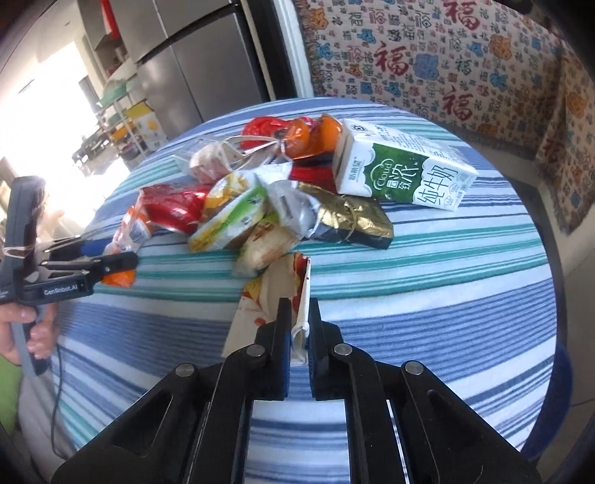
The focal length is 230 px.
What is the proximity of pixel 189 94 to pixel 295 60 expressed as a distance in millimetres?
629

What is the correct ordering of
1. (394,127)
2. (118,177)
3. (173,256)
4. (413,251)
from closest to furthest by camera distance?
1. (413,251)
2. (173,256)
3. (394,127)
4. (118,177)

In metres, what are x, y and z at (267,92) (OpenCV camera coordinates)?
(-0.117, -0.620, 0.768)

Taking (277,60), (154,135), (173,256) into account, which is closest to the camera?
(173,256)

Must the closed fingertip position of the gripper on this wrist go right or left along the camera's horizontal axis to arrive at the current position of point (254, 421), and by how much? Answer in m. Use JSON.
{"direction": "left", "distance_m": 0.027}

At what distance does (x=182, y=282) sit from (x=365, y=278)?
148mm

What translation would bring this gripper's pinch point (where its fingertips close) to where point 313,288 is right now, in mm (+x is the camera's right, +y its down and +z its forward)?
(11, -7, 27)

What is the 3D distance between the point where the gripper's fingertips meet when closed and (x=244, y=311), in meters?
0.034

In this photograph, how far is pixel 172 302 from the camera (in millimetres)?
170

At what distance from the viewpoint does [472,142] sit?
0.600 m

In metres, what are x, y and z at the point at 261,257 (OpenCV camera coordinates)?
(-0.023, 0.007, 0.149)

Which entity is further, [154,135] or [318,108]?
[154,135]

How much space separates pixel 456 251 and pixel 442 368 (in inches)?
3.53

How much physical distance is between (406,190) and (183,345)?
0.201 meters

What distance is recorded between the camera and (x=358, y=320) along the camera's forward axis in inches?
5.38

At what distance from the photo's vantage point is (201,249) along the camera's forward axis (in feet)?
0.573

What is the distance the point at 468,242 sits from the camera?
0.149m

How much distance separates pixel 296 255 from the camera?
0.461 ft

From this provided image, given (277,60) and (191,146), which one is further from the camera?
(277,60)

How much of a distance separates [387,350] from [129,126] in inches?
83.06

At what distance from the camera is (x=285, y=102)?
1.248 feet

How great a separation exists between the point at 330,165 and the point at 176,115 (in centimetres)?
132.4

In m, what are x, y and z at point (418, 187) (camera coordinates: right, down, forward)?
(0.091, -0.044, 0.148)

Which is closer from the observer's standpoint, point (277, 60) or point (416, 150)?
point (416, 150)

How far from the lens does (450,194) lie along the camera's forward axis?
0.152 meters

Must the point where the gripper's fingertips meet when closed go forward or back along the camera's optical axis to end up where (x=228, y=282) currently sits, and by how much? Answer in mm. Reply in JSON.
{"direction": "forward", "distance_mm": 42}

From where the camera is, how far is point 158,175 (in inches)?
12.24
